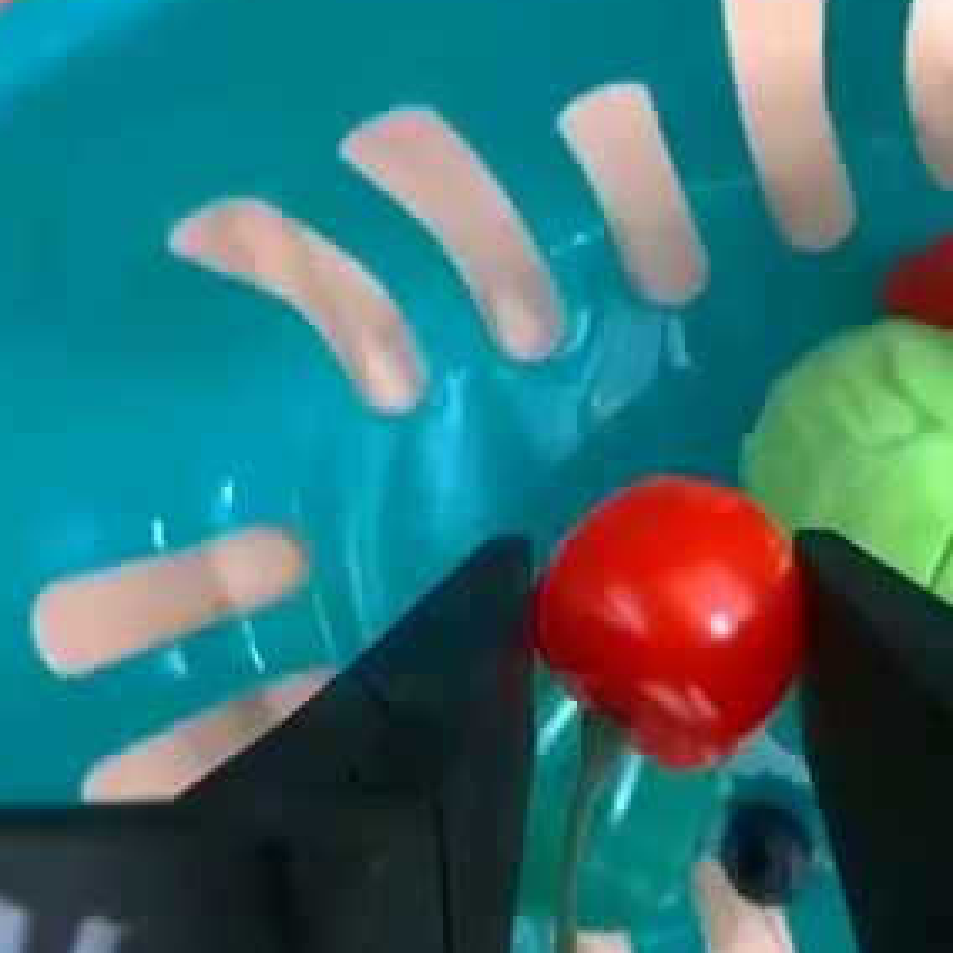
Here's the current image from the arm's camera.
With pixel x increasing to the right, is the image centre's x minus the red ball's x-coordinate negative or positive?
Negative
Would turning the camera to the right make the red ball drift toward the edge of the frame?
No
